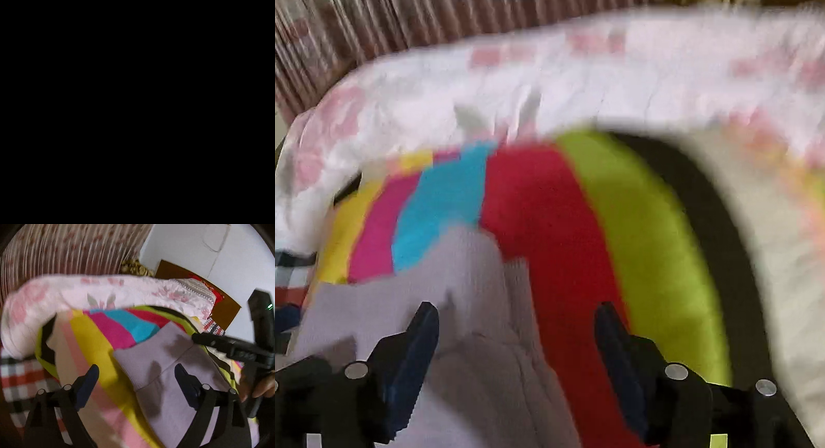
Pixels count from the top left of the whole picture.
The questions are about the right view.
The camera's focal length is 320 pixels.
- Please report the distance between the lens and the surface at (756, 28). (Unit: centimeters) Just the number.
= 71.9
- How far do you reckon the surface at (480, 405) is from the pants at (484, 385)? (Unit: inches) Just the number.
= 0.4
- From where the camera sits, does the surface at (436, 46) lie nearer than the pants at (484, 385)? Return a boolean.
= false
